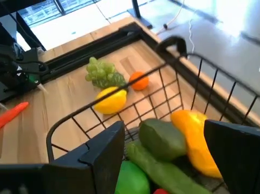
[request] Using depth, how far is the carrot at (5,121) from point (100,12)?
[reply] 2.928m
[request] depth of the carrot at (5,121)
[reply] 0.438m
[request] Can you tell if point (100,12) is closer to the camera than point (10,130)? Reply YES or NO.
[reply] NO
[request] How far is point (208,27) from where the picture was taken?
[reply] 1.990m
[request] distance camera point (96,151)
[reply] 0.068m
[request] How far back from the lens is point (232,129)?
[reply] 0.075m
[request] From the camera, how far is point (105,170)?
[reply] 0.072m
